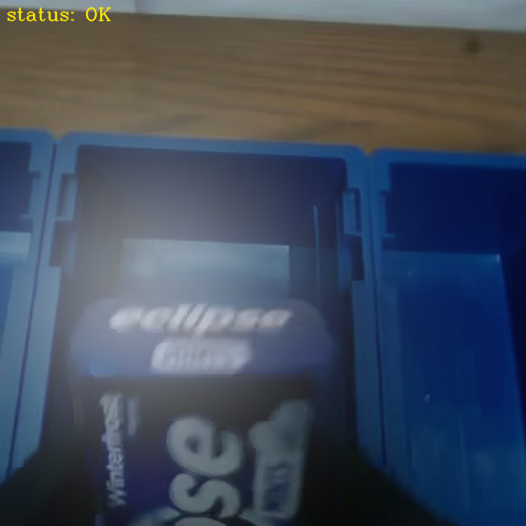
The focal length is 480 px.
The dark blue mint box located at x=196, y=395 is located 1.7 inches from the end effector's fingertips.
